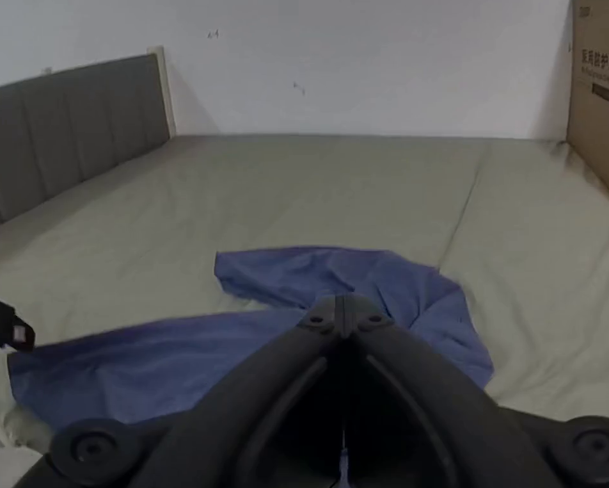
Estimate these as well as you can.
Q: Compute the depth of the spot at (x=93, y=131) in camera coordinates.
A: Around 1039 millimeters
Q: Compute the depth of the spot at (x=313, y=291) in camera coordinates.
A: Around 519 millimeters
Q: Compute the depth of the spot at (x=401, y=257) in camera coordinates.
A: Around 558 millimeters
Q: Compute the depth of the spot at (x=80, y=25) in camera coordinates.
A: Around 1319 millimeters
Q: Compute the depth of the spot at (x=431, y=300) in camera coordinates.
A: Around 464 millimeters
